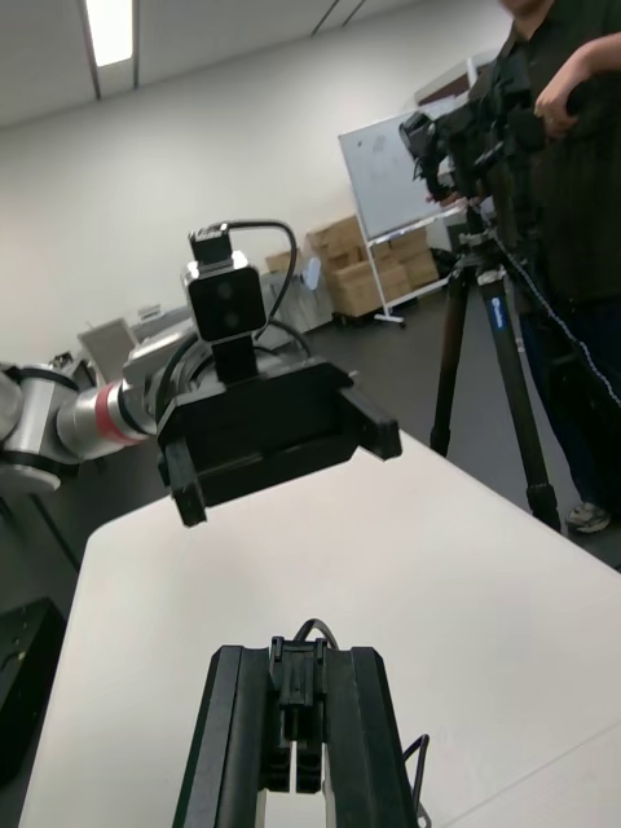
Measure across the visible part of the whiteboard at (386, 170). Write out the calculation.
True span ≈ 86.1 cm
Edge pixels: (374, 125), (403, 227)
Span in the image = √((403 − 374)² + (227 − 125)²) = 106 px
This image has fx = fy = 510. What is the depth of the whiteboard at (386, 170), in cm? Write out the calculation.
Distance = focal length × true span / span in the image = 510 × 86.1 / 106 = 414.3 cm
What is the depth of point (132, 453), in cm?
379.7
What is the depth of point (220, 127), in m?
4.430
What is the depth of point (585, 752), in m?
0.427
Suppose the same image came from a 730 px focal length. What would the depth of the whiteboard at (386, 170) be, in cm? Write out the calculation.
Distance = focal length × true span / span in the image = 730 × 86.1 / 106 = 593.0 cm
